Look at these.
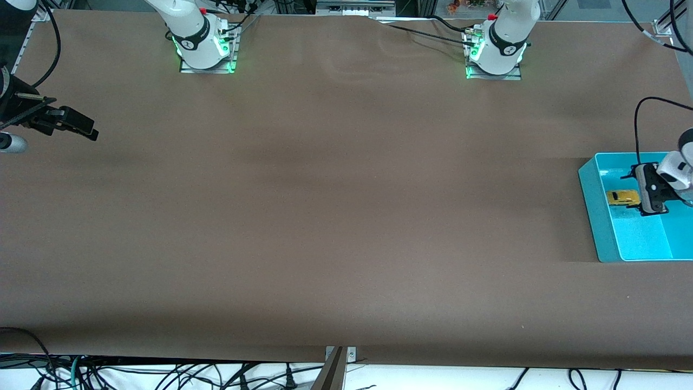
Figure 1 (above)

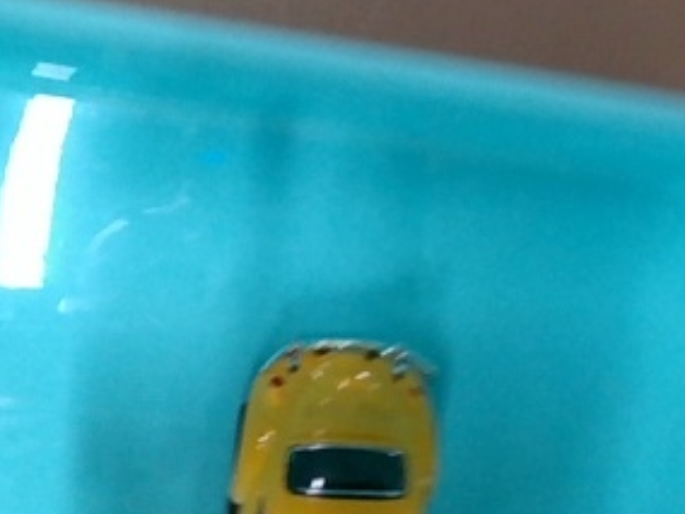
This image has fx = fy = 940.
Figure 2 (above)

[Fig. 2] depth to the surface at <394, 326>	226 mm
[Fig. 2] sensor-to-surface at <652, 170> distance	223 mm
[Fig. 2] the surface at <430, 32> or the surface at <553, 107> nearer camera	The surface at <553, 107>
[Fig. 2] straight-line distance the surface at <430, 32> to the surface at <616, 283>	78 mm
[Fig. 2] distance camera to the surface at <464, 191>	223 mm
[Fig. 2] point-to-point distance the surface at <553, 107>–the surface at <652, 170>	61 mm
